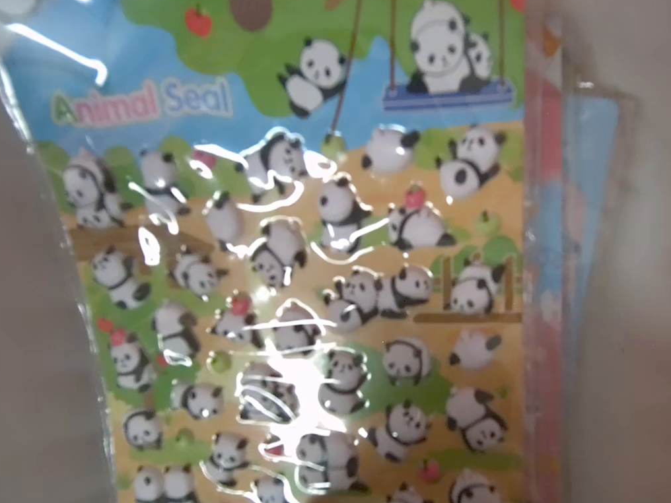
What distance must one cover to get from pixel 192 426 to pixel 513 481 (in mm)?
71

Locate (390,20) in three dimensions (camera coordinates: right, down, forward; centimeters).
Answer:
(1.0, -3.8, 8.2)

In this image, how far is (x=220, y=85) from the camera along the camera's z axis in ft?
0.301

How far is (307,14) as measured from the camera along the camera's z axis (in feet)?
0.284

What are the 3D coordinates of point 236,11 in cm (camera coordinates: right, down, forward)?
(-1.7, -4.0, 9.0)

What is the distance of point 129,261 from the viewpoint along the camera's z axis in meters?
0.105

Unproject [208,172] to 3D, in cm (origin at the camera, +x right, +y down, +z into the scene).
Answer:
(-2.4, -1.4, 9.5)

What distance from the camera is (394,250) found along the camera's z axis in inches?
3.39

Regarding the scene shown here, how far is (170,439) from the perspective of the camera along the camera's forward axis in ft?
0.350

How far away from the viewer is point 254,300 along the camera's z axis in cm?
9.7

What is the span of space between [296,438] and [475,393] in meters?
0.040

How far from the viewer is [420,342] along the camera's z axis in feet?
0.286

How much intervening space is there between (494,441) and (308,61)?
77mm

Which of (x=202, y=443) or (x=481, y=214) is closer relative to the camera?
(x=481, y=214)

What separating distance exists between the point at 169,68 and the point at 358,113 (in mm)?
36

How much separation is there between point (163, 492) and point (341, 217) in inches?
2.88

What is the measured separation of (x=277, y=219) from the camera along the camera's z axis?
0.093m

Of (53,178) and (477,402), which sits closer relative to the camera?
(477,402)

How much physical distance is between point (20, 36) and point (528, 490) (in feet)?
0.424

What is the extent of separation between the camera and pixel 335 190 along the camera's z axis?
3.46 inches
